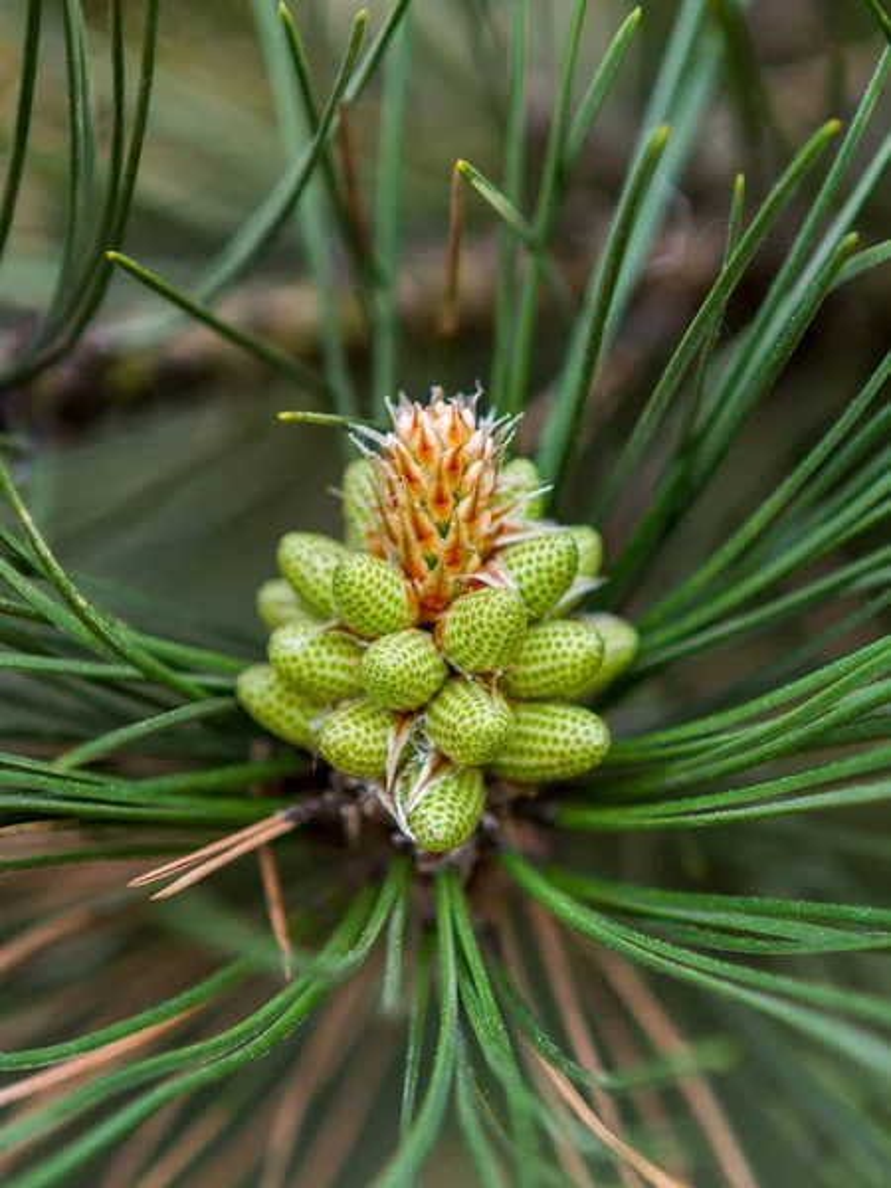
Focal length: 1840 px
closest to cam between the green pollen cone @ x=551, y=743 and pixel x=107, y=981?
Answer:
green pollen cone @ x=551, y=743
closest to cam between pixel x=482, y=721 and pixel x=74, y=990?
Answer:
pixel x=482, y=721
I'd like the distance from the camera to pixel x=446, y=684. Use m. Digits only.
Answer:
0.185
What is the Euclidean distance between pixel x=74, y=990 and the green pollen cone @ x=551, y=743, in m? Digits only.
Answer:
0.075
